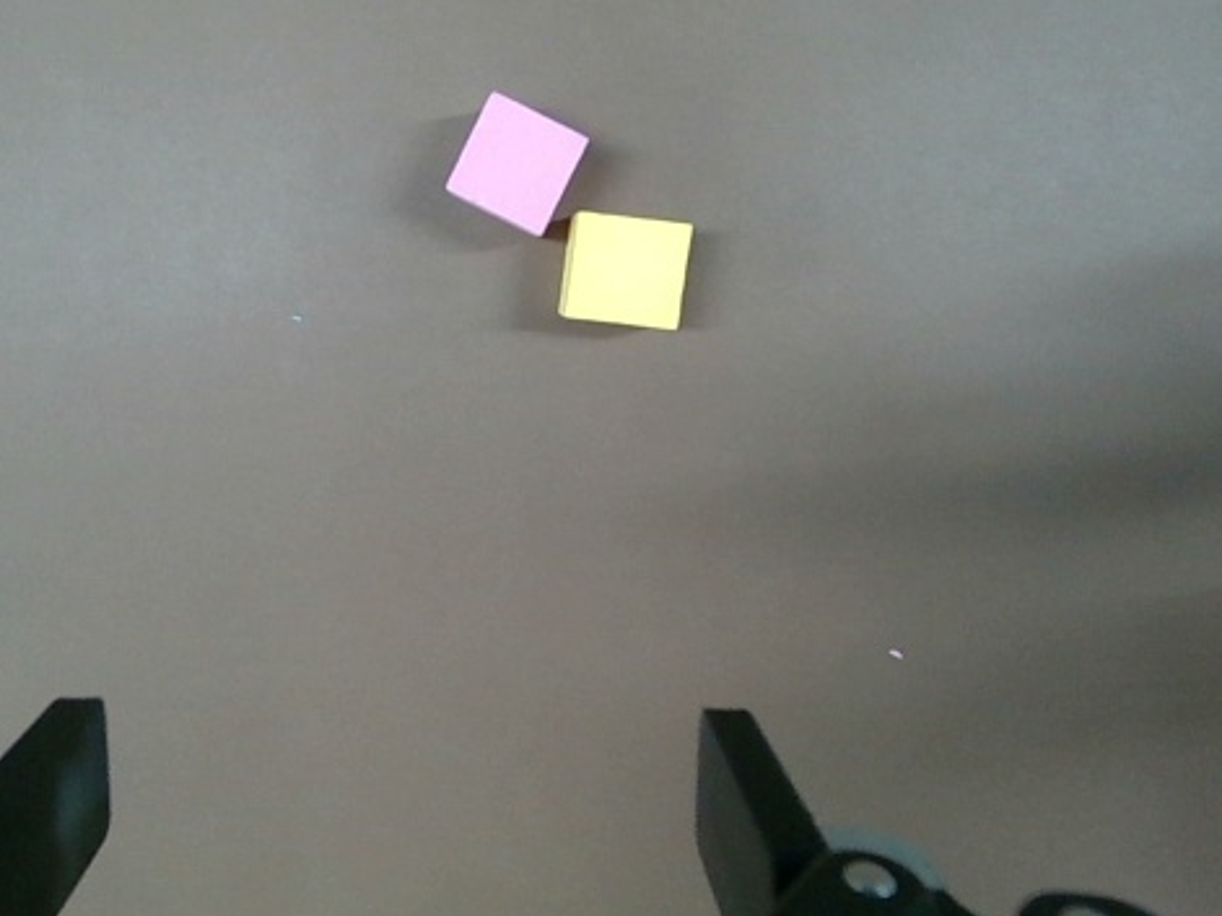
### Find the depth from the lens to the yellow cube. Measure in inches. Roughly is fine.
22 inches.

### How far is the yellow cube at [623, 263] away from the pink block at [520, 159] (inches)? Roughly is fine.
3 inches.

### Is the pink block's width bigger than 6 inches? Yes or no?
No.

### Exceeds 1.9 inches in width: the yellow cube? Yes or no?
Yes.

